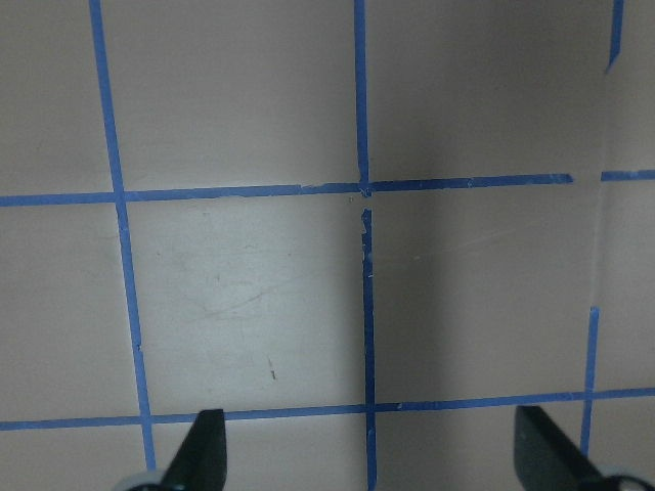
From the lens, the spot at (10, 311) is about 0.479 m away.
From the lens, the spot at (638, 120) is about 0.462 m away.
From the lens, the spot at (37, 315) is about 0.480 m away.
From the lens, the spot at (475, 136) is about 0.460 m away.
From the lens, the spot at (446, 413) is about 0.518 m away.
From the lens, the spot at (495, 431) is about 0.524 m away.
